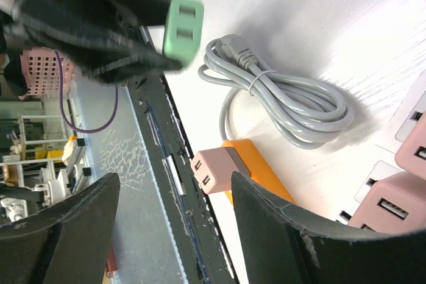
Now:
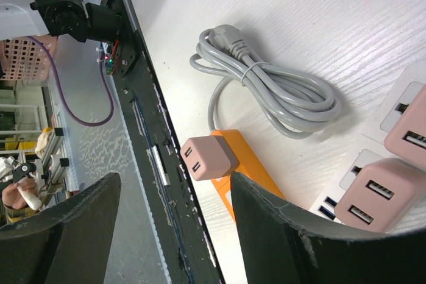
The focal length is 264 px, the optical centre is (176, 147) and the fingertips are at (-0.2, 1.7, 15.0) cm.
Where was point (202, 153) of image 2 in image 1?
[211, 167]
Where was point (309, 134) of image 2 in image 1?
[321, 145]
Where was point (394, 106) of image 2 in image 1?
[410, 115]
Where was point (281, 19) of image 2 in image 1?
[288, 26]
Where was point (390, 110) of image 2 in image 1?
[406, 118]
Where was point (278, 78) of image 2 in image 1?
[287, 87]
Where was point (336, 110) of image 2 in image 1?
[349, 118]
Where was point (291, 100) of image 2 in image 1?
[299, 110]
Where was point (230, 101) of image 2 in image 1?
[241, 110]
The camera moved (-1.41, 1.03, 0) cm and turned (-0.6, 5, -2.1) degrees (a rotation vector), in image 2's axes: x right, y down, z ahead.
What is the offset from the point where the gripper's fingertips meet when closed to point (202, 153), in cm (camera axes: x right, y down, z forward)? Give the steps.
Match in image 1: (211, 167)
Lens distortion: small
Without the rotation = (211, 167) rotated by (0.6, -5, 2.1) degrees = (187, 165)
Disparity in x = 187 − 202 = -15 px
Pixels from centre = 187 − 176 = 11 px
Depth = (focal length × move right − pixels from centre × move ahead) ÷ disparity = (264 × (-1.41) − 11 × 0) ÷ (-15) = (-372.24 − 0) ÷ (-15) = -372.24 ÷ (-15) = 24.8 cm
Right of the camera = (x − centre x) × depth ÷ focal length = (202 − 176) × 24.8 ÷ 264 = 2.4 cm
Down from the camera = (y − centre y) × depth ÷ focal length = (153 − 147) × 24.8 ÷ 264 = 0.6 cm
From the fingertips = (right, down, depth) − fingertips = (2.4, 0.6, 24.8) − (-0.2, 1.7, 15.0) = (2.6, -1.1, 9.8) cm
Would the fingertips close on that exact spot? no
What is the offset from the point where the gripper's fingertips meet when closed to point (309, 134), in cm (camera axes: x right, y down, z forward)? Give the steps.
Match in image 1: (321, 145)
Lens distortion: small
Without the rotation = (321, 145) rotated by (0.6, -5, 2.1) degrees = (292, 147)
Disparity in x = 292 − 309 = -17 px
Pixels from centre = 292 − 176 = 116 px
Depth = (focal length × move right − pixels from centre × move ahead) ÷ disparity = (264 × (-1.41) − 116 × 0) ÷ (-17) = (-372.24 − 0) ÷ (-17) = -372.24 ÷ (-17) = 21.9 cm
Right of the camera = (x − centre x) × depth ÷ focal length = (309 − 176) × 21.9 ÷ 264 = 11.0 cm
Down from the camera = (y − centre y) × depth ÷ focal length = (134 − 147) × 21.9 ÷ 264 = -1.1 cm
From the fingertips = (right, down, depth) − fingertips = (11.0, -1.1, 21.9) − (-0.2, 1.7, 15.0) = (11.2, -2.8, 6.9) cm
Would the fingertips close on that exact spot? no
